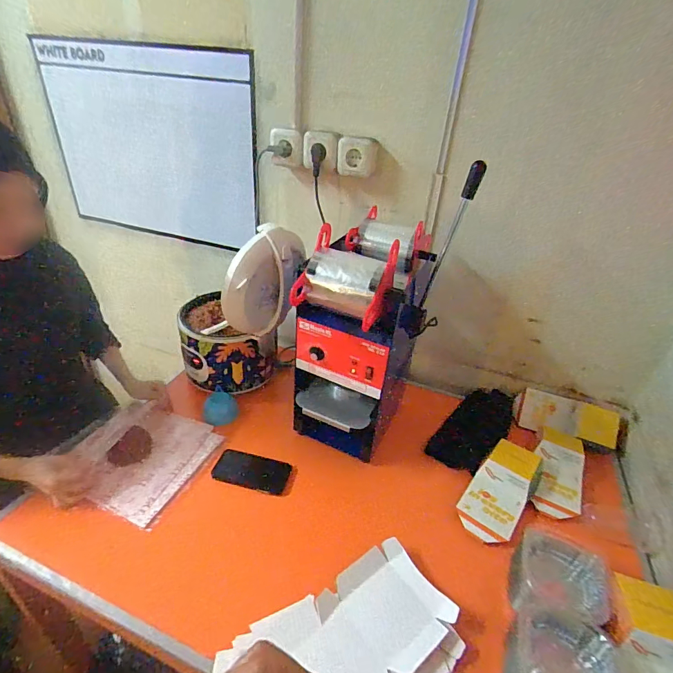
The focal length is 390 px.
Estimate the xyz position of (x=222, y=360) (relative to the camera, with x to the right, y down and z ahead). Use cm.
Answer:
(-28.1, 5.9, 96.4)

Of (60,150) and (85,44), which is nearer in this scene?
(85,44)

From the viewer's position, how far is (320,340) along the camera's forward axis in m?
0.79

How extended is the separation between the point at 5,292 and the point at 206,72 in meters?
0.70

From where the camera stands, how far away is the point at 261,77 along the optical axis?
0.94 m

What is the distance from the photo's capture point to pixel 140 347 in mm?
1506

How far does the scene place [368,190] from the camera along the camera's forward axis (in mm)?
943

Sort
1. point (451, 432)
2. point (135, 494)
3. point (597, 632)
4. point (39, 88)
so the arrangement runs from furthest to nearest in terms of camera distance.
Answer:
point (39, 88), point (451, 432), point (135, 494), point (597, 632)

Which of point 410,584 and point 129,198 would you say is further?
point 129,198

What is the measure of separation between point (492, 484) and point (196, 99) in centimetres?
117.4

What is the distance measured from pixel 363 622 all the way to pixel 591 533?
575 mm

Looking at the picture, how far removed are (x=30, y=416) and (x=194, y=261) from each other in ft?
2.08

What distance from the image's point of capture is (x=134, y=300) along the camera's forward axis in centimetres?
144.3

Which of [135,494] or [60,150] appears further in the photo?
[60,150]

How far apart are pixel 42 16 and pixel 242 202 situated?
0.71 m

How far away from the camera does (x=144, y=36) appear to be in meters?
1.00

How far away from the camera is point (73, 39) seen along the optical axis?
3.470 feet

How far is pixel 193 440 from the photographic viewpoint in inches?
35.88

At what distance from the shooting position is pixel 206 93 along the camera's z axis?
1013 mm

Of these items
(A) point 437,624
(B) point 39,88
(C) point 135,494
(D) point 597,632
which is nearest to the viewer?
(D) point 597,632

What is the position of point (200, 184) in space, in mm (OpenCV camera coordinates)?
(-397, -441, 1140)

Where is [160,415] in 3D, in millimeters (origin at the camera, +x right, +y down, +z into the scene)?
(-436, 196, 973)

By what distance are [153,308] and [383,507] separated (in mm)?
1060
